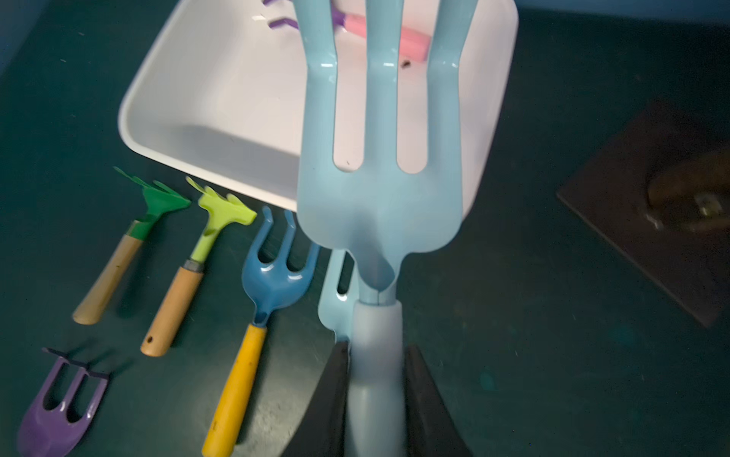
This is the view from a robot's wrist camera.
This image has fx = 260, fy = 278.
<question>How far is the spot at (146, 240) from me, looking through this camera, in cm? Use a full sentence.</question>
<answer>From where the picture was taken, the spot at (146, 240) is about 30.7 cm away.</answer>
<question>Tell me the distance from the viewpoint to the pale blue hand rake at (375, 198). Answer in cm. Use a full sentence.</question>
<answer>The z-distance from the camera to the pale blue hand rake at (375, 198) is 10.0 cm.</answer>
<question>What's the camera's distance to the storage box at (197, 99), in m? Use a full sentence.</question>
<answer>Looking through the camera, the storage box at (197, 99) is about 0.318 m away.</answer>
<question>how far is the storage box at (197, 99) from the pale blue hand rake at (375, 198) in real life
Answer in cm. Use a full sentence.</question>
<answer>The vector from the pale blue hand rake at (375, 198) to the storage box at (197, 99) has a length of 33.0 cm.</answer>
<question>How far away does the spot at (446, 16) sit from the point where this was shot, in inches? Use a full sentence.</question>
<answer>Looking through the camera, the spot at (446, 16) is about 3.9 in away.</answer>
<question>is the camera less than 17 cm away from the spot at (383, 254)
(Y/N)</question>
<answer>Y</answer>
